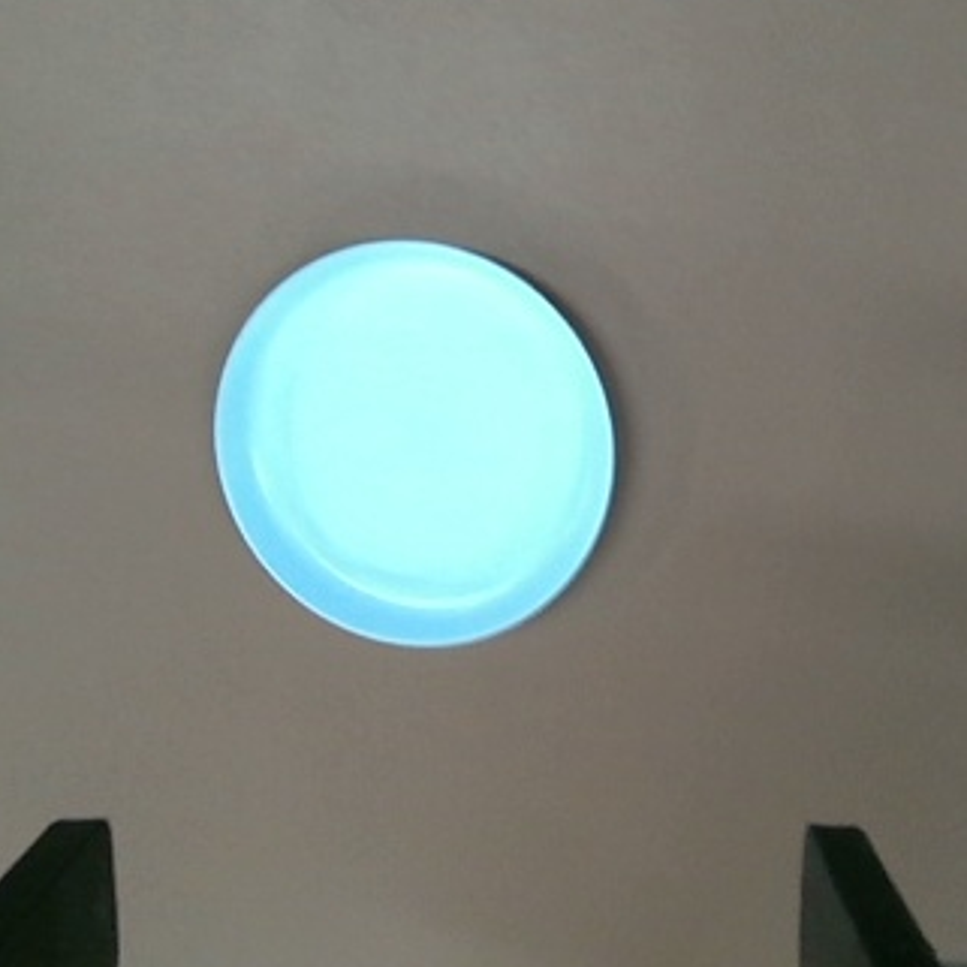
<question>Which direction along each gripper axis, and how far, to get the fingertips on the light blue plate at [411, 420] in m? Return JSON. Count right and up and forward as positive.</question>
<answer>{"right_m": -0.05, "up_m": 0.04, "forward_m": 0.38}</answer>
